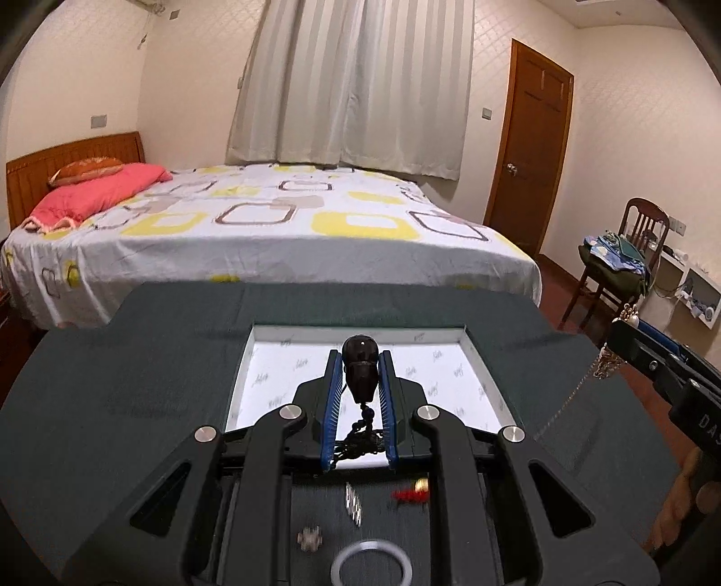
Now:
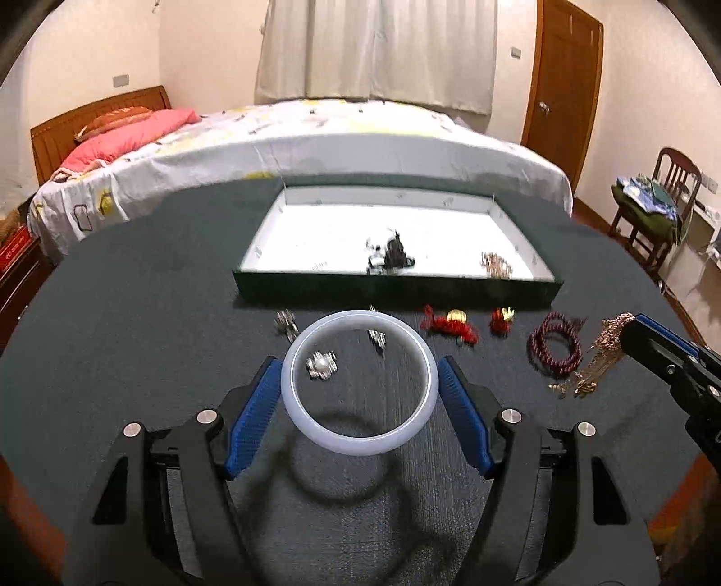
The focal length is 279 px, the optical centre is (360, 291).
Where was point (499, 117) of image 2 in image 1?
[466, 182]
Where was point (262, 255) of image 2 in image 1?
[238, 417]
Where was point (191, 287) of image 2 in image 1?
[174, 447]
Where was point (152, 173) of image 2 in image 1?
[118, 256]
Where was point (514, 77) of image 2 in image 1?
[484, 140]
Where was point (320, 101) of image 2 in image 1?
[291, 167]
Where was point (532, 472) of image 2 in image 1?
on the gripper
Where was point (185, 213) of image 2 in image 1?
[153, 332]
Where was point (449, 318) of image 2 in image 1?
[417, 489]
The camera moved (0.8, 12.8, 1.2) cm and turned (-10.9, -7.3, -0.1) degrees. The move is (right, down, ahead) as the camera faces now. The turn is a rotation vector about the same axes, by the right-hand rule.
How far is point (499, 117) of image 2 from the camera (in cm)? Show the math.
In image 1: (466, 182)
Lens distortion: too large to triangulate
Depth by eye ≈ 165.8 cm
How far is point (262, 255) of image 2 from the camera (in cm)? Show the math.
In image 1: (238, 417)
Lens distortion: too large to triangulate
Depth by eye ≈ 29.9 cm
